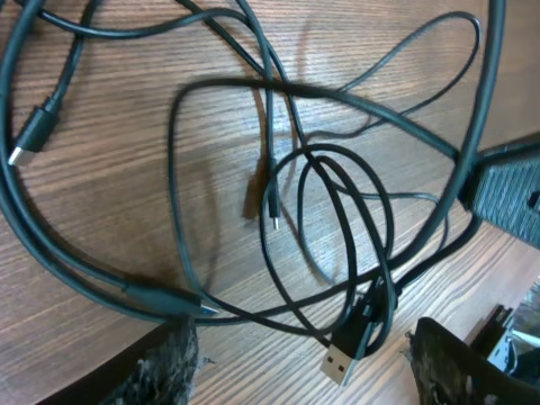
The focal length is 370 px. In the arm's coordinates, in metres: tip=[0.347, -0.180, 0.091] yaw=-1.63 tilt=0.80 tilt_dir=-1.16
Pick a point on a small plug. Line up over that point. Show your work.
Small plug: at (37, 128)
Where the gripper would land: (155, 250)
Gap right in the image: about -0.044 m
Gap up in the image: about 0.054 m
Image right, in the arm's axes = (cos(yaw), sin(yaw)) = (cos(-1.63), sin(-1.63)) = (-0.059, -0.998)
Image up, in the arm's axes = (-sin(yaw), cos(yaw)) = (0.998, -0.059)
Move = gap right * image right + gap up * image up = -0.044 * (-0.059, -0.998) + 0.054 * (0.998, -0.059) = (0.056, 0.041) m
New position = tip + move = (0.347, -0.180) + (0.056, 0.041) = (0.403, -0.139) m
Length of the move = sqrt(0.056^2 + 0.041^2) = 0.069 m
Already lined up (within 0.02 m)? 0.069 >= 0.02, so no
